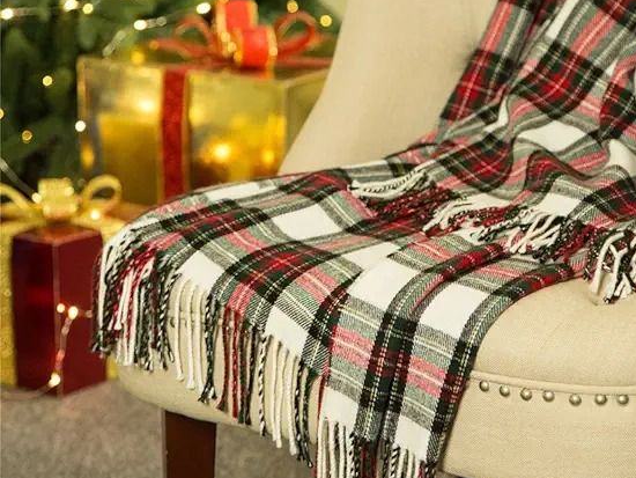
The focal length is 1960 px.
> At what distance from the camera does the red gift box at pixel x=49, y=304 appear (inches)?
Estimated at 98.9 in.
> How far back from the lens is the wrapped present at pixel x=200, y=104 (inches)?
It's roughly 102.4 in from the lens.
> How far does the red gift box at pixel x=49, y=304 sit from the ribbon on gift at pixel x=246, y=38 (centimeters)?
44.4 cm
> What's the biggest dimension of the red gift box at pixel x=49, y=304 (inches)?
Around 8.5 in, longest side.
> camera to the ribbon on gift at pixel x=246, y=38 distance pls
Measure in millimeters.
Depth: 2624 mm.
